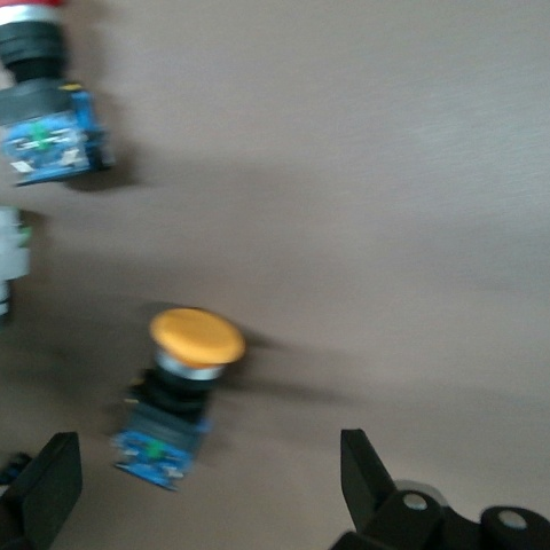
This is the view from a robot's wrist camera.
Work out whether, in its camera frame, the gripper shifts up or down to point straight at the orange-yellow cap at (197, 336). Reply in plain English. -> Direction: up.
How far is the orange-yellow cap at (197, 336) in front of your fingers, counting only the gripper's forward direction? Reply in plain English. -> Approx. 1.2 inches.
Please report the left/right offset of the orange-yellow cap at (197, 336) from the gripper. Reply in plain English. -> Just about 0.3 inches left.
